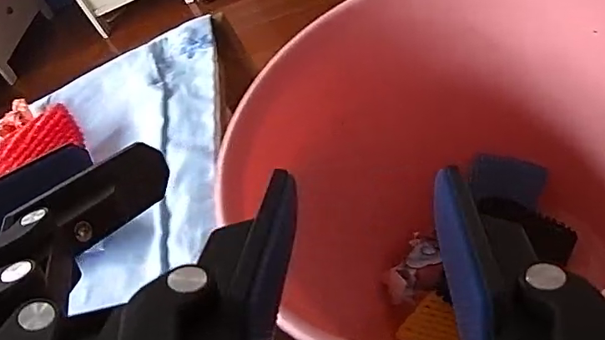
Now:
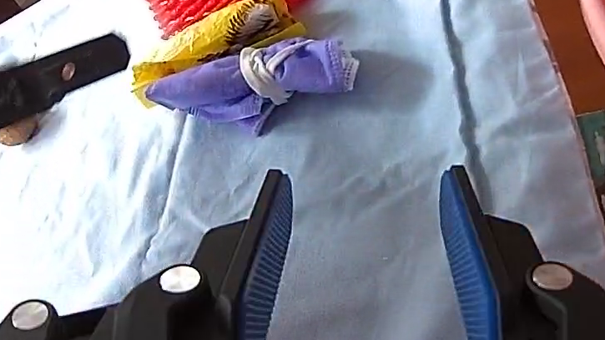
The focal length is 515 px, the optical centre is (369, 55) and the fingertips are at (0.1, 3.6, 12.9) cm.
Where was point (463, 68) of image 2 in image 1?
[167, 233]
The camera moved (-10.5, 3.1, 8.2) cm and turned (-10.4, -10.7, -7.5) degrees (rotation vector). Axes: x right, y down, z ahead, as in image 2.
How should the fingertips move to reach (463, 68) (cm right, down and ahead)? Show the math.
In image 1: (167, 233)
Lens distortion: too large to triangulate
Depth ≈ 20.1 cm
Right of the camera = (x - centre x) × depth / focal length = (463 - 369) × 20.1 / 515 = 3.7 cm
Down from the camera = (y - centre y) × depth / focal length = (68 - 55) × 20.1 / 515 = 0.5 cm
From the fingertips = (right, down, depth) - fingertips = (3.7, 0.5, 20.1) - (0.1, 3.6, 12.9) = (3.6, -3.1, 7.2) cm
If I closed now, would that point be between the fingertips? no
